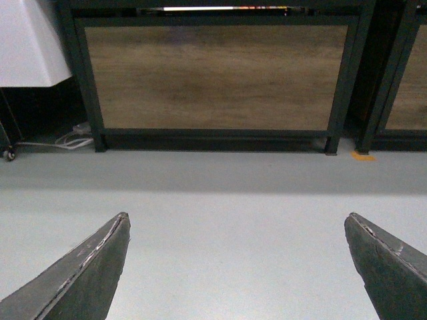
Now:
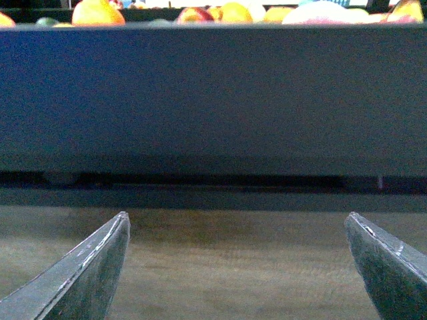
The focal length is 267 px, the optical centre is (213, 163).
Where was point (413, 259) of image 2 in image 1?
on the gripper
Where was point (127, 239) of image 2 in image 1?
on the gripper
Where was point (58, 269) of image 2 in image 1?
on the gripper
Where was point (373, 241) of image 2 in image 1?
on the gripper
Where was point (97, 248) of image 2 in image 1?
on the gripper
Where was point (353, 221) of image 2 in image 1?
on the gripper
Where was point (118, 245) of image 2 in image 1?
on the gripper
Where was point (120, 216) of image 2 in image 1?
on the gripper
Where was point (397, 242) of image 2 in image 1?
on the gripper
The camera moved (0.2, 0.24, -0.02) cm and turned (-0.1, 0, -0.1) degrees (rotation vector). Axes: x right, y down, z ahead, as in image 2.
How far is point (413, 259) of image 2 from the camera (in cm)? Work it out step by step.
Match in image 1: it moves with the camera, so can't triangulate
Depth by eye ≈ 7.3 cm
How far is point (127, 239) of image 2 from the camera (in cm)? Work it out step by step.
Match in image 1: it moves with the camera, so can't triangulate
Depth by eye ≈ 9.8 cm
